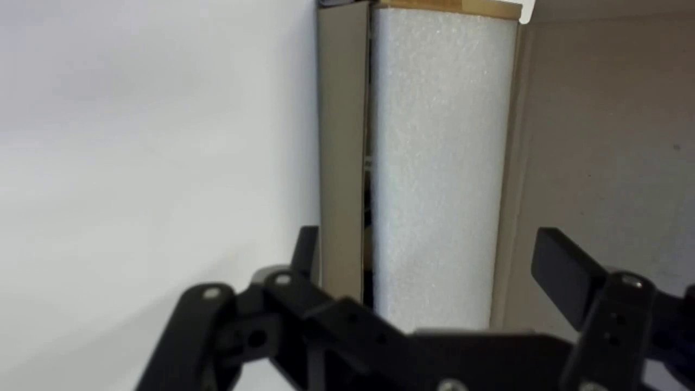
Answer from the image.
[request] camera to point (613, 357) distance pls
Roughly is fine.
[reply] 8 centimetres
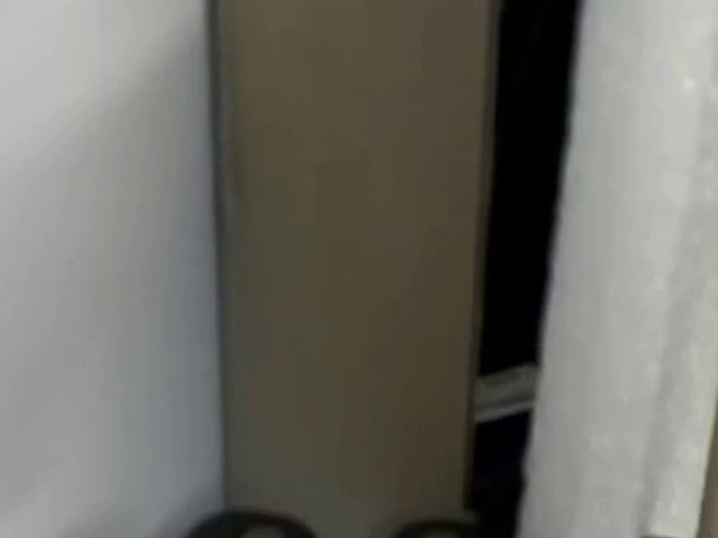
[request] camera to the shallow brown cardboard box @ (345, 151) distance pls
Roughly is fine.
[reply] 15 centimetres
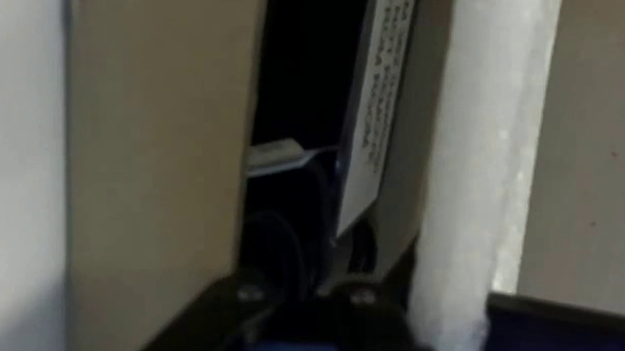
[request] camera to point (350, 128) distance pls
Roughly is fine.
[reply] 20 centimetres
